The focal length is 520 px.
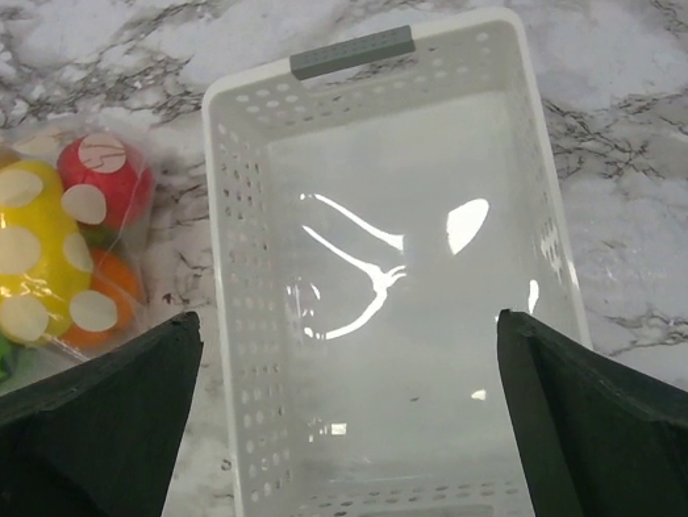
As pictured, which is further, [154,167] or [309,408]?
[154,167]

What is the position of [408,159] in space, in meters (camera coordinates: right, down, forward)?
(0.048, -0.073, 0.382)

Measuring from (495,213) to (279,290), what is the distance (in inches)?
6.64

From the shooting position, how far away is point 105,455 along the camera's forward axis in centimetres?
9.7

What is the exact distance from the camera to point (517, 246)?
35.1 cm

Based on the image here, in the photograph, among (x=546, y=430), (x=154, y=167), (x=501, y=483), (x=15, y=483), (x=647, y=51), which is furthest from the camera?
(x=154, y=167)

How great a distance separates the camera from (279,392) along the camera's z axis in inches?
14.44

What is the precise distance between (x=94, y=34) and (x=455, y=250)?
1.303 feet

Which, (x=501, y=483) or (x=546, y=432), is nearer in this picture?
(x=546, y=432)

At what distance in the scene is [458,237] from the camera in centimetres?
36.4

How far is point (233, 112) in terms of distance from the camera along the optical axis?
364mm

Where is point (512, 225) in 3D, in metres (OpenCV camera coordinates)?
(0.118, -0.023, 0.354)

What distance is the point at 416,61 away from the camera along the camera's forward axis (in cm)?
33.6

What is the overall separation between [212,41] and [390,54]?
20.6 cm

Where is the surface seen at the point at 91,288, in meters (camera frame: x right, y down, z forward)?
(-0.163, 0.020, 0.340)

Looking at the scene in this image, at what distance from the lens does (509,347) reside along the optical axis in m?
0.135

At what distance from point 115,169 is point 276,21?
0.187 meters

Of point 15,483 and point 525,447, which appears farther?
point 525,447

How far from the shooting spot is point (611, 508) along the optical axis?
0.257 feet

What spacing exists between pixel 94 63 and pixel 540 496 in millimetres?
521

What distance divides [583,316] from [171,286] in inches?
12.40

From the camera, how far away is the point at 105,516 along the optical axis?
97 mm

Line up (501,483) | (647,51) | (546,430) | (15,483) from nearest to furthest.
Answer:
(15,483) < (546,430) < (501,483) < (647,51)
